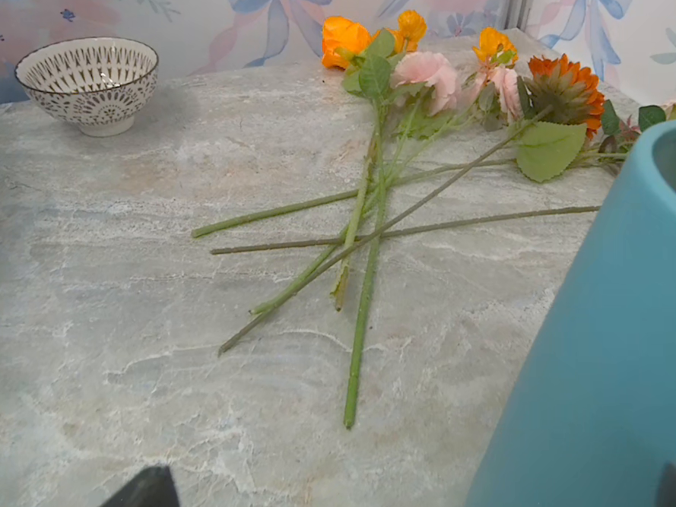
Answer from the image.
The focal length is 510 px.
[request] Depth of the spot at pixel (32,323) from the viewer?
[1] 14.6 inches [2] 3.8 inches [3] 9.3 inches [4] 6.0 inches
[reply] 1
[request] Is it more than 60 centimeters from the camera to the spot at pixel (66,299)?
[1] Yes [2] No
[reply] 2
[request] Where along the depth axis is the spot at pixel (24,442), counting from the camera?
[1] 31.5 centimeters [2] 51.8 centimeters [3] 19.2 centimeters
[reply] 1
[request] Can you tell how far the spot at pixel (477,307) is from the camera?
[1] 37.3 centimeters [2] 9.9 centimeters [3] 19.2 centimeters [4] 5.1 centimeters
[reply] 1
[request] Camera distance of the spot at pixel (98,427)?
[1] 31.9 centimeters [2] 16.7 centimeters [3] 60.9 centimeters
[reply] 1
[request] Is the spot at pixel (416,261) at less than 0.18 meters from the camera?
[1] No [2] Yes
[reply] 1
